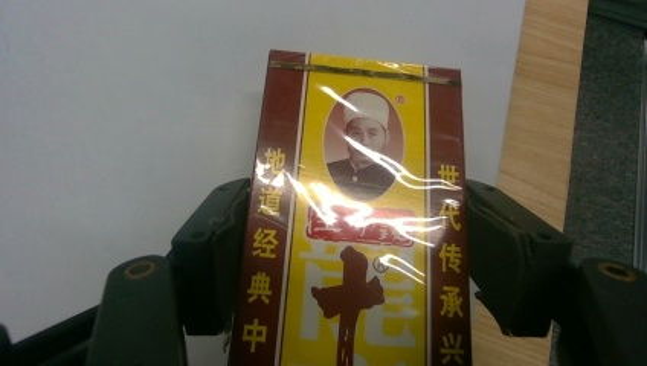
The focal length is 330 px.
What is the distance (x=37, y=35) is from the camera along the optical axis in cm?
12.1

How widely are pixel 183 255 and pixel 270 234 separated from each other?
0.018 metres

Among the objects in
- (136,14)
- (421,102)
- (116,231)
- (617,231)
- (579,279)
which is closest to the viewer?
(579,279)

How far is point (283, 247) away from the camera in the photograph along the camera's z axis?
72 mm

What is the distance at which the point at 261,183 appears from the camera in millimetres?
76

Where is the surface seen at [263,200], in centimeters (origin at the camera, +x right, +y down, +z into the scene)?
(-1.3, 0.4, 7.5)

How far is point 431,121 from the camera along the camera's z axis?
0.273 feet

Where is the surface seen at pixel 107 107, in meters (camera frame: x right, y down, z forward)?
(-0.075, -0.027, 0.115)

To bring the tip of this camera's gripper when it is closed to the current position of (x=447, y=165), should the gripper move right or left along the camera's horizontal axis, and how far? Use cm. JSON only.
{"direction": "right", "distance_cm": 2.2}

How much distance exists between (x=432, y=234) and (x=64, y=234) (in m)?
0.111

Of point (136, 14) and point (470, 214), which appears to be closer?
point (470, 214)

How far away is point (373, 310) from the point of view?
0.071m

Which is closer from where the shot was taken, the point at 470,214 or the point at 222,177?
the point at 470,214

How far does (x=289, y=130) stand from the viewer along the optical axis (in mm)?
79

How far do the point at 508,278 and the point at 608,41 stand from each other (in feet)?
3.397

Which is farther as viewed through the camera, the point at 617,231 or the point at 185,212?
the point at 617,231

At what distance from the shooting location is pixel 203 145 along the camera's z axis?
0.114m

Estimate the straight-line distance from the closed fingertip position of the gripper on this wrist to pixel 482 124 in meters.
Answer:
0.060

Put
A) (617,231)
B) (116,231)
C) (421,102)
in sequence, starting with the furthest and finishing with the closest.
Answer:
(617,231)
(116,231)
(421,102)

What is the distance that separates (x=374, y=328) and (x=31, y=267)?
106 millimetres

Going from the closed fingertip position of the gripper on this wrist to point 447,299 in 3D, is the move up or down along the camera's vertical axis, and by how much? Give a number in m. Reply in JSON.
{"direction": "down", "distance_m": 0.017}

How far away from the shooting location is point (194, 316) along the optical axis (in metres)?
0.067

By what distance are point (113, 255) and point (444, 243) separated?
9.8 cm

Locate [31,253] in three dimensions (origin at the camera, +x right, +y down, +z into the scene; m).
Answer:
(-0.091, 0.022, 0.102)

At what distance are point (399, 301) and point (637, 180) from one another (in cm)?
91.6

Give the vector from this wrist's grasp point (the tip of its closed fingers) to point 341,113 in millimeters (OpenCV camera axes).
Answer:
(-4, -25, -31)

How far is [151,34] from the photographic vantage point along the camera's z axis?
124 millimetres
